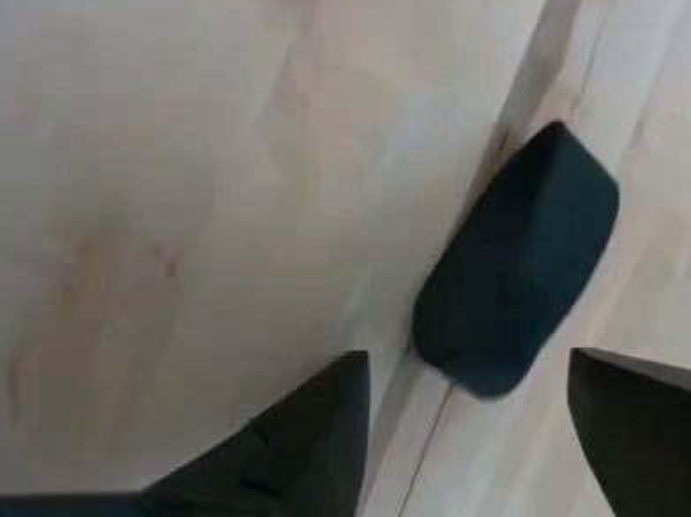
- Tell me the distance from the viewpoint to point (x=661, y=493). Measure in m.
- 0.065 metres
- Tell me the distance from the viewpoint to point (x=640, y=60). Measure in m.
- 0.138 metres
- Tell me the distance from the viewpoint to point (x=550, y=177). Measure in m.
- 0.114 metres
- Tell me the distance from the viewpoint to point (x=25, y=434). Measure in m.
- 0.086 metres
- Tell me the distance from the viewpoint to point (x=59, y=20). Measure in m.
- 0.078 metres
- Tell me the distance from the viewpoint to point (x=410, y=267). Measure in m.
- 0.115 metres
